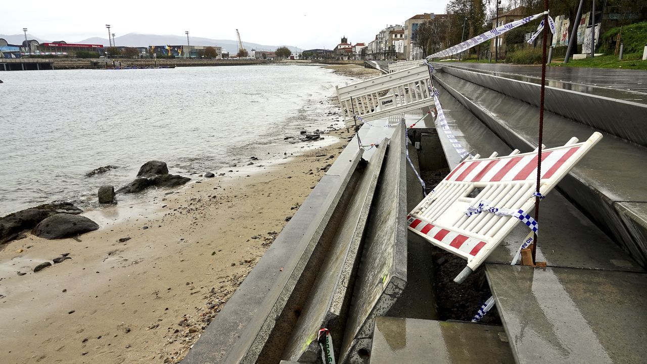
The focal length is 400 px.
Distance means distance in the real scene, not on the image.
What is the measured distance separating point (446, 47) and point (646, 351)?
7363 cm

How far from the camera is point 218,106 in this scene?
33.5 metres

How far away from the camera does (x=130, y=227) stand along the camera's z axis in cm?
765

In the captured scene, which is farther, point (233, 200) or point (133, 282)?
point (233, 200)

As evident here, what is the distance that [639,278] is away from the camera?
2.35m

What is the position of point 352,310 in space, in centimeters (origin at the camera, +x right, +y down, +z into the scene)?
(19, 85, 264)

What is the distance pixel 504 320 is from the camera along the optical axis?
2043 mm

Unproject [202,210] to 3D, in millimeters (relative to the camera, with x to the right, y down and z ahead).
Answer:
(-2439, 570, 8008)

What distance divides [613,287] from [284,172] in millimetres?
8444

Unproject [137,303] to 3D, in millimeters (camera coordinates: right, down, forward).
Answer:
(-2186, 1427, 4676)

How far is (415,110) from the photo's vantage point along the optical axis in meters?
11.4

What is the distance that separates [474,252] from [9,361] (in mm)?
4506

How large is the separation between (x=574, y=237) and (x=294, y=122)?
19026 mm

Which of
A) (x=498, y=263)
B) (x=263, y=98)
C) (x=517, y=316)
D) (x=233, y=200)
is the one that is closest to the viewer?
(x=517, y=316)

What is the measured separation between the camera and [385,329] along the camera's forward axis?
216 cm

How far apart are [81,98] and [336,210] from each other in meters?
49.2

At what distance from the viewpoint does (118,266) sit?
5.88 metres

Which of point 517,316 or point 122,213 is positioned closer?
point 517,316

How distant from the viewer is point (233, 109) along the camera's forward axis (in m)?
30.7

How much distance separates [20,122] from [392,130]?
1152 inches

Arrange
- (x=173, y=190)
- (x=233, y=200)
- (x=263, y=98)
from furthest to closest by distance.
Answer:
(x=263, y=98) → (x=173, y=190) → (x=233, y=200)

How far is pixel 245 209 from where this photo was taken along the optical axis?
7648mm

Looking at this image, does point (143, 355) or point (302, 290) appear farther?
point (143, 355)
